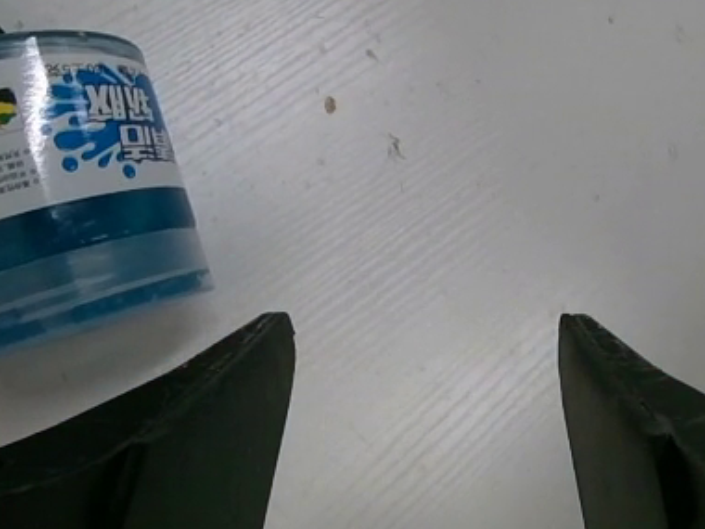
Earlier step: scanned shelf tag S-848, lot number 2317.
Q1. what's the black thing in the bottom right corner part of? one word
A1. Gripper

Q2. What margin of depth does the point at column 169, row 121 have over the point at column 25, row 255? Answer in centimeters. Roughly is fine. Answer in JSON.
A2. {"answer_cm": 7}

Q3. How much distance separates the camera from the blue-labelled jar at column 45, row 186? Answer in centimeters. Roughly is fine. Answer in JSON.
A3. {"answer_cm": 17}

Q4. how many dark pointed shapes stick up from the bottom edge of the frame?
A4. There are two of them.

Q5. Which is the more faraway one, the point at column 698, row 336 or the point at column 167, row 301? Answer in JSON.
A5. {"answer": "point at column 698, row 336"}

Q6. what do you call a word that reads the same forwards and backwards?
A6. It's called a palindrome.

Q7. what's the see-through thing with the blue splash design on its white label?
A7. a jar or bottle, blue inside

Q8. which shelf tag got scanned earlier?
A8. shelf tag S-848

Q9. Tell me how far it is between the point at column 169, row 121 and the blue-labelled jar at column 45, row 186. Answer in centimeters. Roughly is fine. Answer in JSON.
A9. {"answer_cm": 7}

